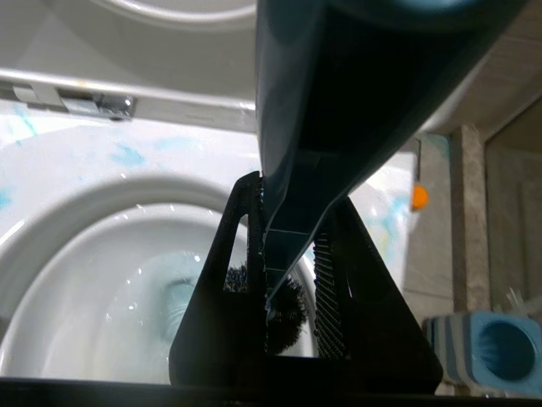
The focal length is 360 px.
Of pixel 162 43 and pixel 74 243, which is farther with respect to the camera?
pixel 74 243

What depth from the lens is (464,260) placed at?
0.682 meters

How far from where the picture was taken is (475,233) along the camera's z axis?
694 millimetres

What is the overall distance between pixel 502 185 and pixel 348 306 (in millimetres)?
797

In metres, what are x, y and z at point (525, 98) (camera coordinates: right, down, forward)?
(0.437, -0.182, 0.644)

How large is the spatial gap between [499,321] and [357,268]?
1.821 ft

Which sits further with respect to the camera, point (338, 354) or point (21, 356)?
point (21, 356)

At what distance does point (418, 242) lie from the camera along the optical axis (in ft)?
2.415

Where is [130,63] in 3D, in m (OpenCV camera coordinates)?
(-0.104, -0.104, 0.261)

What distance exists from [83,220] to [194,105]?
0.152 metres

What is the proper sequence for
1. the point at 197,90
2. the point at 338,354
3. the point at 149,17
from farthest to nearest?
the point at 197,90
the point at 149,17
the point at 338,354

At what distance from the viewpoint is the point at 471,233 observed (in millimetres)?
693

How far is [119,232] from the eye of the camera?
1.201 feet

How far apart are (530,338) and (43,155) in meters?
0.648

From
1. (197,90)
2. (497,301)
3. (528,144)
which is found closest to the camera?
(197,90)

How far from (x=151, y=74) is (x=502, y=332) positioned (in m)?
0.570

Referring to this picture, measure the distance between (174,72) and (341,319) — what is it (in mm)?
240

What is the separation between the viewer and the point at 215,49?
243mm

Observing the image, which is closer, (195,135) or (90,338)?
(195,135)

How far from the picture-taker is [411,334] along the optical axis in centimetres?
7.4

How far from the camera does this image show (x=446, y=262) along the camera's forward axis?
0.720m

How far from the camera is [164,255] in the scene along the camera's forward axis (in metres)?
0.421

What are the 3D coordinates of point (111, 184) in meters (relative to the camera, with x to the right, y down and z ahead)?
(-0.140, -0.017, 0.309)
